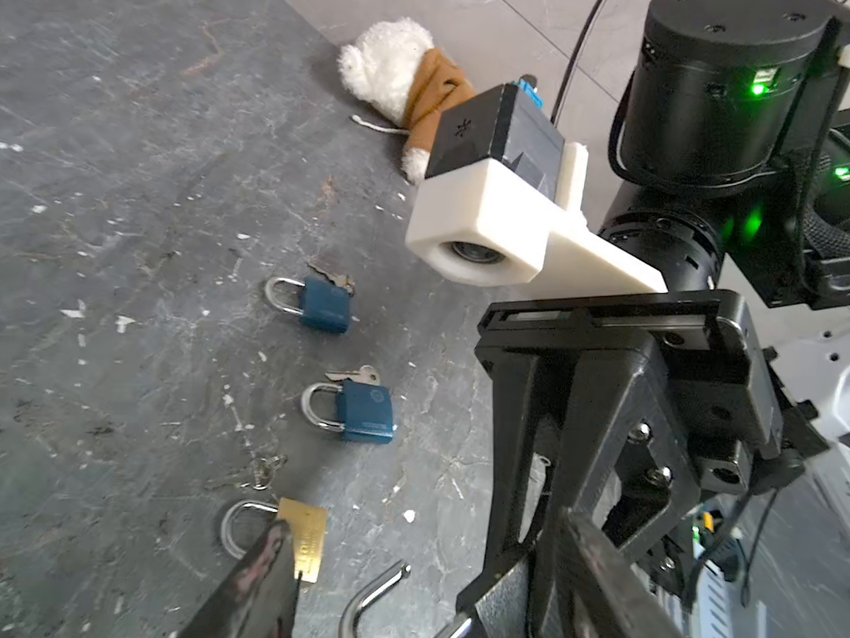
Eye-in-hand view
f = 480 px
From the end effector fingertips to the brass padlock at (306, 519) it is 187 mm.
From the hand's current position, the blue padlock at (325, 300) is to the left.
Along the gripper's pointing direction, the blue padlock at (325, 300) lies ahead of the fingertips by 250 mm.
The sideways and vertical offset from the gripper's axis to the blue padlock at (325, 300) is 74 mm left and 84 mm down.
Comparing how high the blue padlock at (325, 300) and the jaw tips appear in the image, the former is higher.
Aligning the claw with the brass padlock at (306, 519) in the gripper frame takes 64 mm left and 134 mm down.
